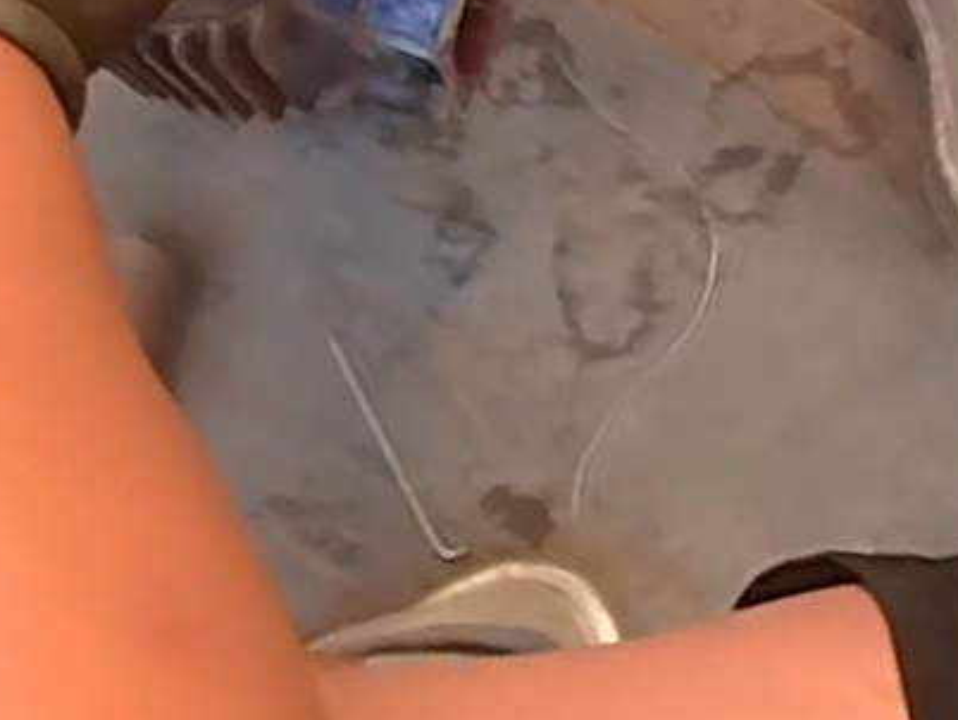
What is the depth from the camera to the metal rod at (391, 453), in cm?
79.4
